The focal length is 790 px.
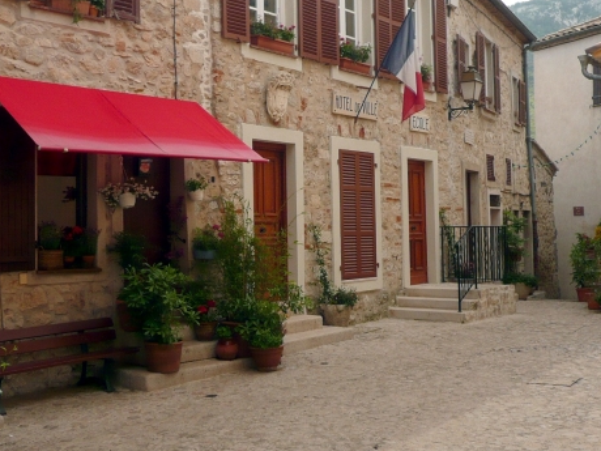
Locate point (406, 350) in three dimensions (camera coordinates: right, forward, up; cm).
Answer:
(114, 864, -135)

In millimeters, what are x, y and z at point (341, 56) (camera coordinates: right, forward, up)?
(543, 10500, 2231)

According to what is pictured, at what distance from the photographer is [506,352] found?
8577mm

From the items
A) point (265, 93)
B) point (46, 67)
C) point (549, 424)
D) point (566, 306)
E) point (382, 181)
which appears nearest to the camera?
point (549, 424)

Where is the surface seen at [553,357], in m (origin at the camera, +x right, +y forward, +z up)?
(2.57, 8.24, -1.34)

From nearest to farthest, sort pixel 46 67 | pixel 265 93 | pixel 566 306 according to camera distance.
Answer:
1. pixel 46 67
2. pixel 265 93
3. pixel 566 306

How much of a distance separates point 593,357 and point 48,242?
5470 millimetres

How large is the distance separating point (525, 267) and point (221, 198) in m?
10.5

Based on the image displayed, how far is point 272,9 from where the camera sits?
9596mm

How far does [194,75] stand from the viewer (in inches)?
319

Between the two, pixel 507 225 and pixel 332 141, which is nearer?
pixel 332 141

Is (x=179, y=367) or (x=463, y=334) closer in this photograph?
(x=179, y=367)

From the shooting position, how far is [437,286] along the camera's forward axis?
39.1ft

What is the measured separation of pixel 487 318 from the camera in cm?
1171

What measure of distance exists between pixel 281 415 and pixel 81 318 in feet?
7.34

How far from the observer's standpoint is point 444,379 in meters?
7.04

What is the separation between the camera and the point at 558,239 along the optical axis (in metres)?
20.1

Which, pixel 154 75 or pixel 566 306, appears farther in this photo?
pixel 566 306

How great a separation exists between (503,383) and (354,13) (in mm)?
6172

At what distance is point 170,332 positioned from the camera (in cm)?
686

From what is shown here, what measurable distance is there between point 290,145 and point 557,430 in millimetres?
5250

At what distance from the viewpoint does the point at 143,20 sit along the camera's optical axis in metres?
7.57

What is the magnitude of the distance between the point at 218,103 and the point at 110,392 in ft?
10.9
